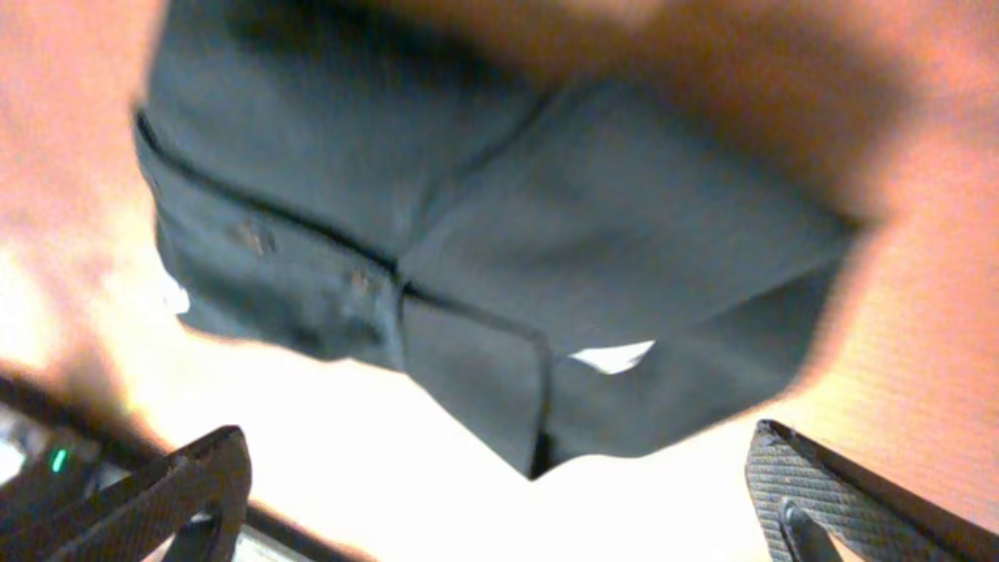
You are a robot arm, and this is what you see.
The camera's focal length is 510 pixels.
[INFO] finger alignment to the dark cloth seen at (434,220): left by 2.4 cm and up by 1.1 cm
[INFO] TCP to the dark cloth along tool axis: 11.4 cm
